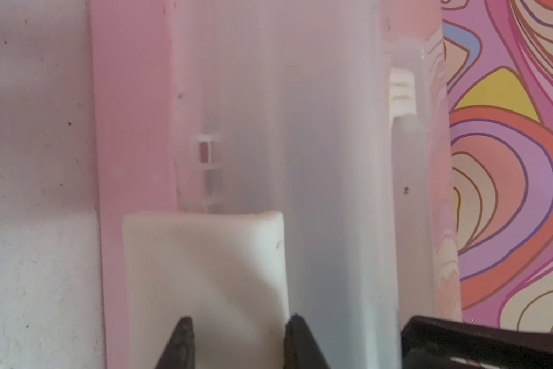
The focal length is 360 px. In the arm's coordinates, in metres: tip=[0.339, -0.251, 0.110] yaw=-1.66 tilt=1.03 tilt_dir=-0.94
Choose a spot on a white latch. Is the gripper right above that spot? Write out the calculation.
White latch: at (208, 265)
Spot straight below the gripper: (233, 344)
Offset right in the picture ≈ -0.007 m
Offset up in the picture ≈ 0.019 m
Picture right, in the arm's axes = (cos(yaw), sin(yaw)) = (cos(-1.66), sin(-1.66)) = (-0.089, -0.996)
Picture up, in the arm's axes = (-sin(yaw), cos(yaw)) = (0.996, -0.089)
Move = offset right × picture right + offset up × picture up = -0.007 × (-0.089, -0.996) + 0.019 × (0.996, -0.089) = (0.020, 0.005) m
New position = tip + move = (0.339, -0.251) + (0.020, 0.005) = (0.359, -0.246) m
Distance to move = √(0.020² + 0.005²) = 0.021 m
Lined up (within 0.02 m)? 0.021 ≥ 0.02, so no
